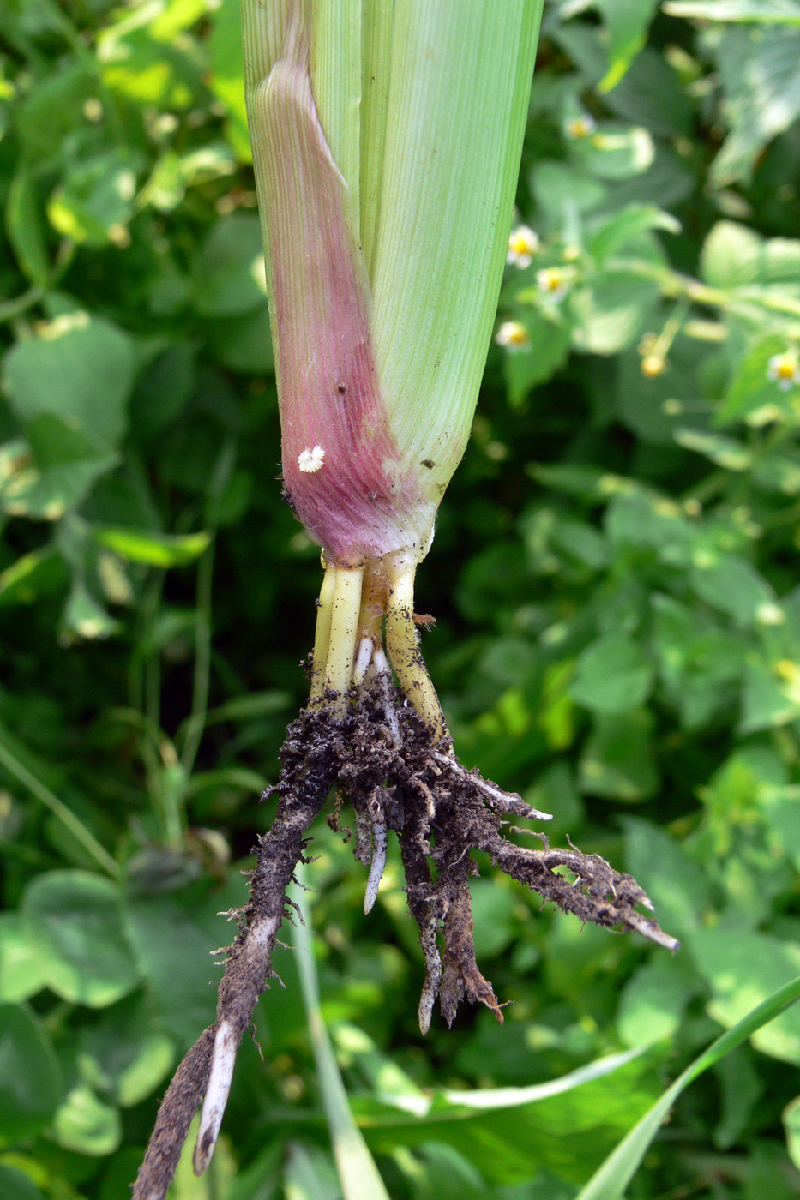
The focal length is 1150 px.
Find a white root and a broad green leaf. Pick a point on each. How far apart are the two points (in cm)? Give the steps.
White root: pixel (226, 1061), depth ≈ 12.8 cm
Broad green leaf: pixel (182, 951), depth ≈ 20.2 cm
Difference across the image ≈ 2.2 cm
Depth difference = 20.2 − 12.8 = 7.4 cm
Total distance = √(difference across the image² + depth difference²) = √(2.2² + 7.4²) = 7.7 cm
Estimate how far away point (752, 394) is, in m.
0.200
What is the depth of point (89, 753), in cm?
28.0
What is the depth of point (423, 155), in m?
0.137
